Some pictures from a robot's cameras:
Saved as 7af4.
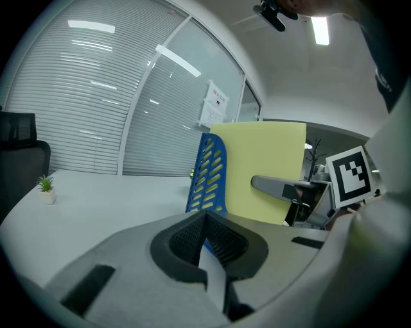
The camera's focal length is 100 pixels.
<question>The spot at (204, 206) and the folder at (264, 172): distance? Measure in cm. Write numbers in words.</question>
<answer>seventeen centimetres</answer>
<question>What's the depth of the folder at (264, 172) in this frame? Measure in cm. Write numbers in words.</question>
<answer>sixteen centimetres</answer>
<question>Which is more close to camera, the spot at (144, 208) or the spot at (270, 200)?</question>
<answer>the spot at (270, 200)</answer>
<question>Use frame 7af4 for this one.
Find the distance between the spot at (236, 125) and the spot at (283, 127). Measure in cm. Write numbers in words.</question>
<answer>ten centimetres</answer>
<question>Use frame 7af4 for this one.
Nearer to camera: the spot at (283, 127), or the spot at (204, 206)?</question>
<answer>the spot at (283, 127)</answer>
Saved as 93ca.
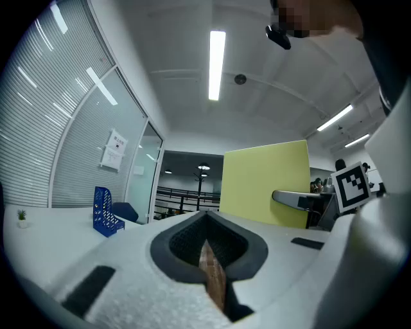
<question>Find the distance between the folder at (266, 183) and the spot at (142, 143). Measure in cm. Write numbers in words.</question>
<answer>two hundred nine centimetres</answer>
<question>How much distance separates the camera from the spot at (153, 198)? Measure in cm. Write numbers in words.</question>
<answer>two hundred eighteen centimetres</answer>
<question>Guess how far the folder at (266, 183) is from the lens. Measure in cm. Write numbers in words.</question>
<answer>twenty-one centimetres</answer>
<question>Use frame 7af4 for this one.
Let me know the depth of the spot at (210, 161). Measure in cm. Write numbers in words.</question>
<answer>twenty-four centimetres</answer>
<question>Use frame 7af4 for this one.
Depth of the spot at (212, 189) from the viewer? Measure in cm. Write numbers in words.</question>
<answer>twenty-four centimetres</answer>
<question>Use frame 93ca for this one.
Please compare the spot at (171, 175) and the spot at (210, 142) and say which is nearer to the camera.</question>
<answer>the spot at (210, 142)</answer>
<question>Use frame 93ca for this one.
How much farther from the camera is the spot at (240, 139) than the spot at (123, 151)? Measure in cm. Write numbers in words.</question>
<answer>one hundred sixty-six centimetres</answer>
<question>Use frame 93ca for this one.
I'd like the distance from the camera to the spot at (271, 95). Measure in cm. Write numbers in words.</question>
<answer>two hundred thirteen centimetres</answer>
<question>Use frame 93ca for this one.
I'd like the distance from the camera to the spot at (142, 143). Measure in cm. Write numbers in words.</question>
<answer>one hundred seventy centimetres</answer>
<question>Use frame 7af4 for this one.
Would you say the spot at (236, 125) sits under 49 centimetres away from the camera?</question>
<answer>yes</answer>
